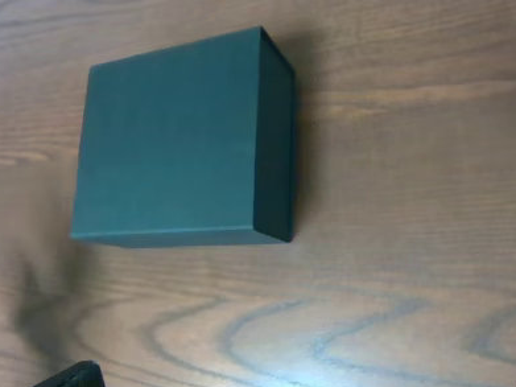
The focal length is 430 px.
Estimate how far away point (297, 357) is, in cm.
39.9
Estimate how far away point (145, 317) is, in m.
0.466
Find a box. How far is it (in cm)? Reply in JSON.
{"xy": [188, 151], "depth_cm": 37.7}
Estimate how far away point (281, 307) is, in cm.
41.3
